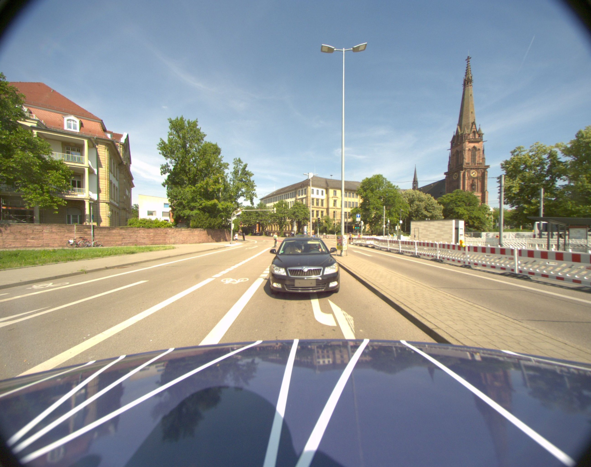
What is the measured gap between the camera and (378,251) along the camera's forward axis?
19.0 meters

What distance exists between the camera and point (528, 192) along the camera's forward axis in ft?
135

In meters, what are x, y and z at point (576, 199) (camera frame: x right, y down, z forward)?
(52.50, -6.74, 38.94)

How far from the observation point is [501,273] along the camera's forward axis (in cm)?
826

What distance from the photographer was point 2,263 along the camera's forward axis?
9.98m

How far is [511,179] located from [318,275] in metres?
60.2

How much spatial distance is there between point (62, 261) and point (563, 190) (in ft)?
210

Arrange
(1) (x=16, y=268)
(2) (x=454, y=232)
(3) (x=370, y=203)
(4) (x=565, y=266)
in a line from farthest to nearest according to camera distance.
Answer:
(3) (x=370, y=203) → (2) (x=454, y=232) → (1) (x=16, y=268) → (4) (x=565, y=266)

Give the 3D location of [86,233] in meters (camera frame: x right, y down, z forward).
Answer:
(-21.48, -0.25, 21.18)

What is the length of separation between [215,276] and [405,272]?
783 centimetres

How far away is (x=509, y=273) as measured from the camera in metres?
7.95

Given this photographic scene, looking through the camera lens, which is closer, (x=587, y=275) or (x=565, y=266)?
(x=565, y=266)

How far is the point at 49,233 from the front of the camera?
64.2ft

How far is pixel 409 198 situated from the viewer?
69448 millimetres

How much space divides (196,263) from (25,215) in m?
37.8

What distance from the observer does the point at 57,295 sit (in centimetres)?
613

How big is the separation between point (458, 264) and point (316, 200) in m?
70.6

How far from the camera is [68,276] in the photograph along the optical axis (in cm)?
830

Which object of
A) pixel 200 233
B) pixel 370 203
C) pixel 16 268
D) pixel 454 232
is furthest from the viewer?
pixel 370 203

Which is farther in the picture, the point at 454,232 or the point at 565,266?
the point at 454,232

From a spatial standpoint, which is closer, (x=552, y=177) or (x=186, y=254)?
(x=186, y=254)

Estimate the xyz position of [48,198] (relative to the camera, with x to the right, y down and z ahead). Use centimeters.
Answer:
(-2409, -366, 2013)

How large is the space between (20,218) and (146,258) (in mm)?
27894
